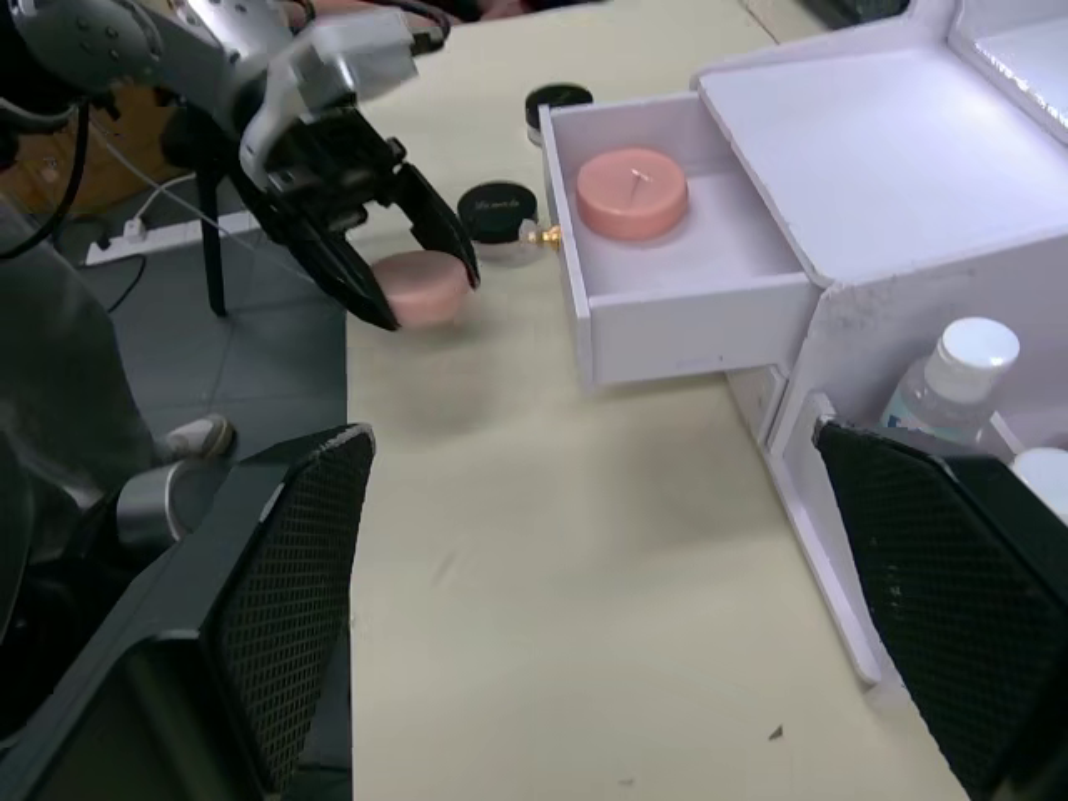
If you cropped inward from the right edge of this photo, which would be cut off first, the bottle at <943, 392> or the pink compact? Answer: the bottle
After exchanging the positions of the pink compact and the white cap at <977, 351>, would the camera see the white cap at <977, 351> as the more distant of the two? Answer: yes
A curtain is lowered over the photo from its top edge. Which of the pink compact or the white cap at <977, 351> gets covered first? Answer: the pink compact
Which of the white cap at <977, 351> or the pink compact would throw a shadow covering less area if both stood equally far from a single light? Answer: the white cap
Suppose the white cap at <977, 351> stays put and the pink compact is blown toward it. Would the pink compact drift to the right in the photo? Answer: yes
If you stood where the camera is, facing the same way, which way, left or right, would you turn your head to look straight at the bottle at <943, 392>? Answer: right
